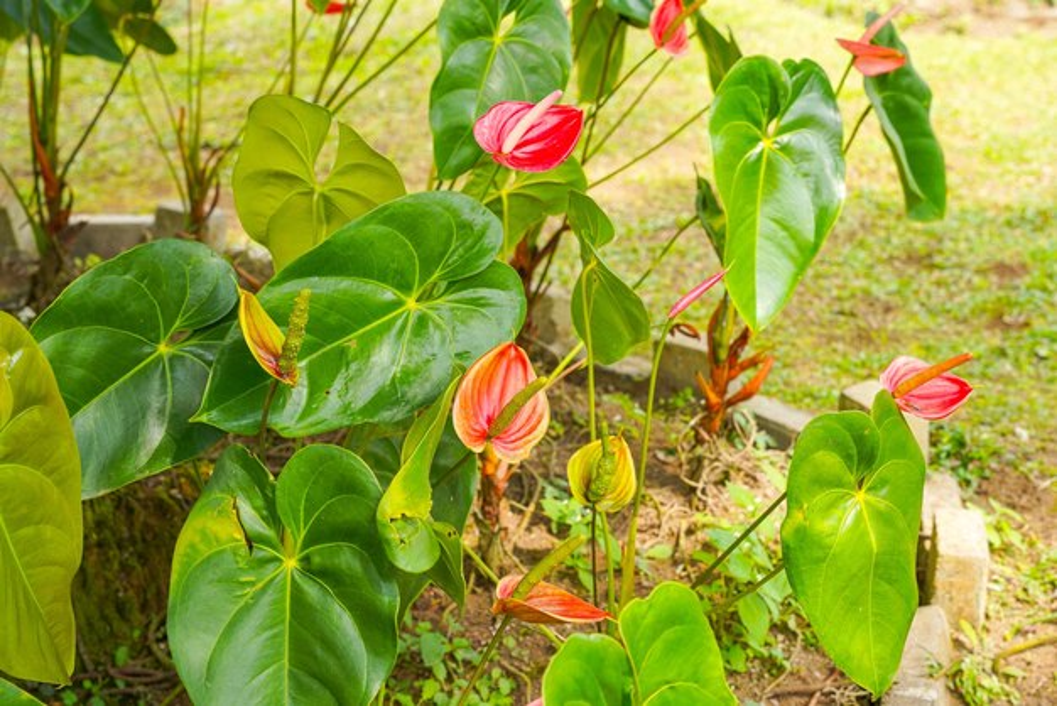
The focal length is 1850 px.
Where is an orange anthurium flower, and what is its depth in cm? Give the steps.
Position in the image: (495, 399)
Endpoints: (495, 347), (507, 461)
Span in pixels = √((507 - 495)² + (461 - 347)²) = 115 px
True span ≈ 8.8 cm
Depth = focal length × true span / span in pixels = 1850 × 8.8 / 115 = 141.6 cm
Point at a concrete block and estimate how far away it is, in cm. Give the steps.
Position in the image: (959, 566)
Endpoints: (958, 509), (959, 620)
Span in pixels = √((959 - 958)² + (620 - 509)²) = 111 px
True span ≈ 12.1 cm
Depth = focal length × true span / span in pixels = 1850 × 12.1 / 111 = 201.7 cm
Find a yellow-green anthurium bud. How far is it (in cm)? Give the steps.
Position in the image: (603, 473)
Endpoints: (600, 509), (607, 436)
Span in pixels = √((607 - 600)² + (509 - 436)²) = 73 px
True span ≈ 5.8 cm
Depth = focal length × true span / span in pixels = 1850 × 5.8 / 73 = 147.0 cm
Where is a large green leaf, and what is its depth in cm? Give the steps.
Position in the image: (377, 320)
Endpoints: (215, 424), (502, 235)
Span in pixels = √((502 - 215)² + (424 - 235)²) = 344 px
True span ≈ 27.3 cm
Depth = focal length × true span / span in pixels = 1850 × 27.3 / 344 = 146.8 cm
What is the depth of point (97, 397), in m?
1.501
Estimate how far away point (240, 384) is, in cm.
143.1
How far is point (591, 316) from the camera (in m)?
1.670
